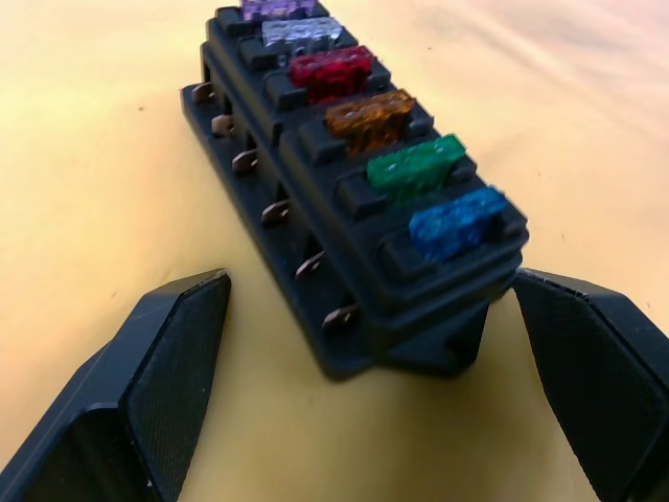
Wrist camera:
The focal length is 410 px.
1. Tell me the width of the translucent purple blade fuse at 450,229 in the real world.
0.010 m
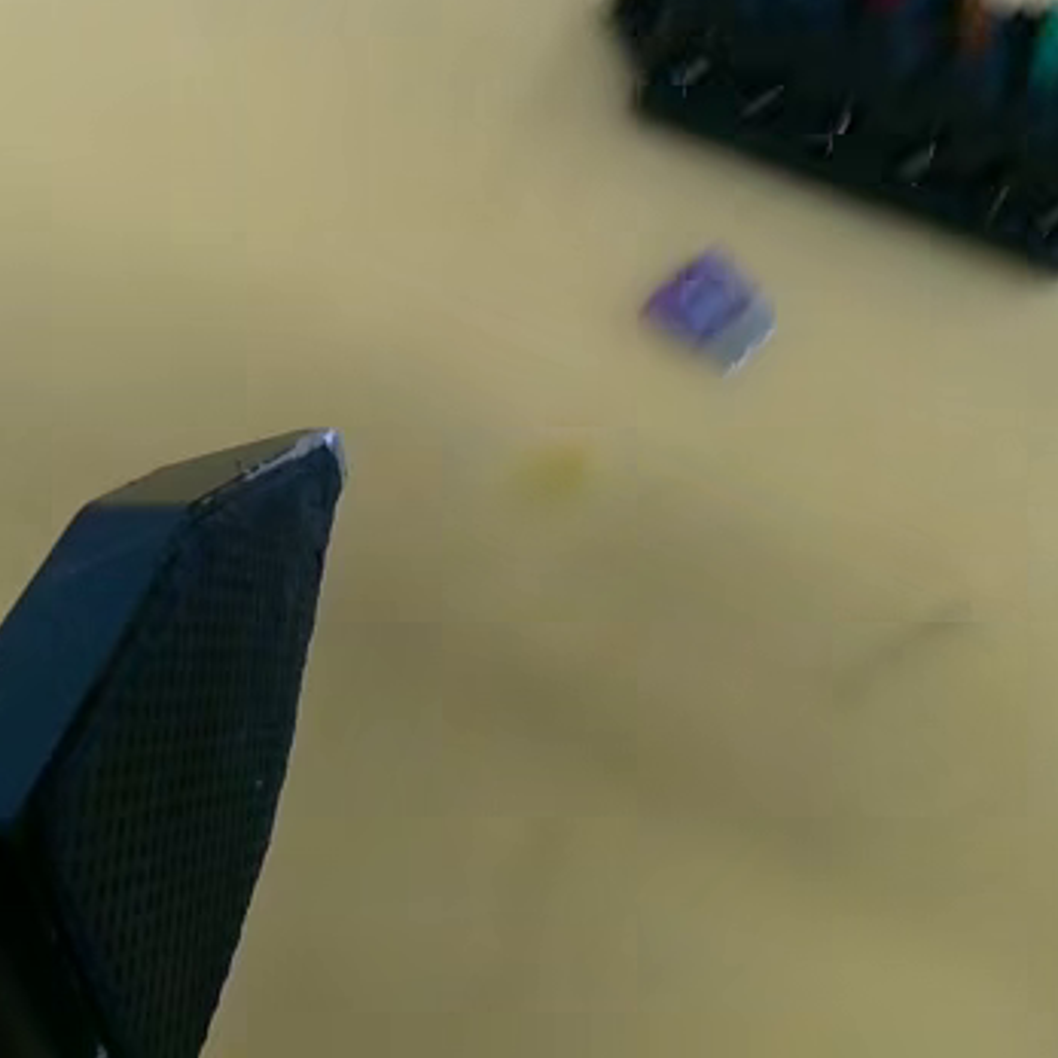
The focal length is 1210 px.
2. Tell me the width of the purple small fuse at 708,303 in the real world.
0.020 m
